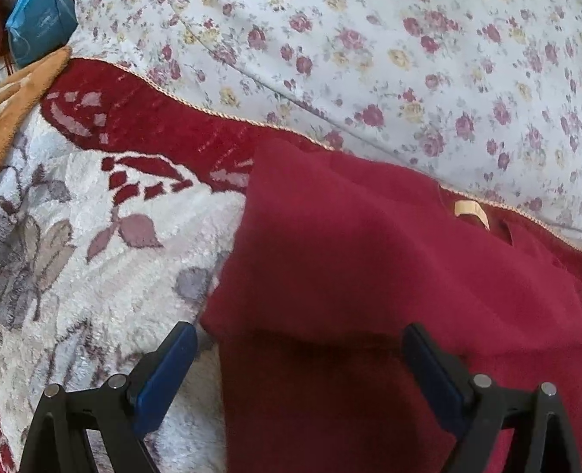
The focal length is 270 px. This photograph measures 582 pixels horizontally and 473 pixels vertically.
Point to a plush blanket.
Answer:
(66, 228)

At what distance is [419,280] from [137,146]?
0.296 m

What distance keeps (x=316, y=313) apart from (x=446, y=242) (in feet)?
0.367

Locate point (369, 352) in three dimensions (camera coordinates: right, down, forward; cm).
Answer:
(3.8, 5.7, 11.8)

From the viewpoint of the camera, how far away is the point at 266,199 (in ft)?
0.533

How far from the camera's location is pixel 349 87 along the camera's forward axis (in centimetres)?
25.4

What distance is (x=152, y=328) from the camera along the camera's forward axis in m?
0.126

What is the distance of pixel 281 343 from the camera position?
122mm

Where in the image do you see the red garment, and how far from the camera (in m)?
(346, 262), 0.136 m

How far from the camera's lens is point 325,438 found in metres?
0.094

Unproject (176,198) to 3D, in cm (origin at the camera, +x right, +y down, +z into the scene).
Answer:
(-9.8, -3.3, 21.3)

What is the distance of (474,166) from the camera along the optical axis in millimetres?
255

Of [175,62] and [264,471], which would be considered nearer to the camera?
[264,471]

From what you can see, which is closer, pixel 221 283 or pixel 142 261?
pixel 221 283

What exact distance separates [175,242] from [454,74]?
0.327m

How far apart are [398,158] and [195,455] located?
1.054ft

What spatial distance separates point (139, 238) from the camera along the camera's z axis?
18.3 centimetres

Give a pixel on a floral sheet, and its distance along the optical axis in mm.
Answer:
(390, 46), 226 mm

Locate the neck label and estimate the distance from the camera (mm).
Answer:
[469, 209], 226 mm

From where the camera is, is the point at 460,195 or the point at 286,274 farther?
the point at 460,195

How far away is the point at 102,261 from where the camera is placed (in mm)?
168
